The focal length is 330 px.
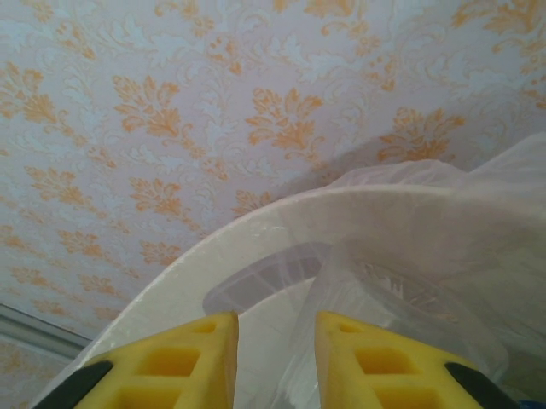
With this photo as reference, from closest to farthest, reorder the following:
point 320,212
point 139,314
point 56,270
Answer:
point 320,212 → point 139,314 → point 56,270

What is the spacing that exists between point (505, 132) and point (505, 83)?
3.6 cm

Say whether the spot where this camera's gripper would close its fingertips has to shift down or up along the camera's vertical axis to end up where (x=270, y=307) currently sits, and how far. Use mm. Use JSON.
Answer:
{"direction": "down", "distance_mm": 24}

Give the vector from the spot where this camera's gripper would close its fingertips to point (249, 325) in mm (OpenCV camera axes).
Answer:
(-16, 37, 100)

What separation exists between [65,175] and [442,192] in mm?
307

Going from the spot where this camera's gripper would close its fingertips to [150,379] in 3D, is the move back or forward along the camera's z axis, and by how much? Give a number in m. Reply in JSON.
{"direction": "back", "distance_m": 0.035}

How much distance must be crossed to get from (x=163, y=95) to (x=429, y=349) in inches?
8.50

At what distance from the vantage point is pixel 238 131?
9.42 inches

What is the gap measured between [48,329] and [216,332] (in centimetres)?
63.1

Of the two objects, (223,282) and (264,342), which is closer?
(223,282)

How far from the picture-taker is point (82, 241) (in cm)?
36.9

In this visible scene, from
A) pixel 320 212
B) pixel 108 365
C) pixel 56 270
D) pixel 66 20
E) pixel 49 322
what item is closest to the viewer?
pixel 108 365

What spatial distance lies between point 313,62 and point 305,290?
5.21 inches

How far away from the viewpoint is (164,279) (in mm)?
168

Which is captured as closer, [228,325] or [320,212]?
[228,325]

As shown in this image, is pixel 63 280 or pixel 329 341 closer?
pixel 329 341

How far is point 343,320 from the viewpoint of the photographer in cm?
8.3

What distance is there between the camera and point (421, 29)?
0.178m

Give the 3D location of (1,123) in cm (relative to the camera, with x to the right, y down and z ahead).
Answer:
(-21.5, -6.1, 25.8)

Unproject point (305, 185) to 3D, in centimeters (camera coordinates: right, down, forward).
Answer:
(2.4, -1.3, 26.9)

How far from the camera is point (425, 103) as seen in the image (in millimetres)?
208

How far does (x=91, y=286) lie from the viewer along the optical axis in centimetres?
44.8

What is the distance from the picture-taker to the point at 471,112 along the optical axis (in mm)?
208

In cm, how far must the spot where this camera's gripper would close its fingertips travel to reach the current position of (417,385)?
4.3

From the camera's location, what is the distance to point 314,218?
0.137 meters

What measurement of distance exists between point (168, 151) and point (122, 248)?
0.549 feet

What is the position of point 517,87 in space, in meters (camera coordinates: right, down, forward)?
(0.141, -0.067, 0.194)
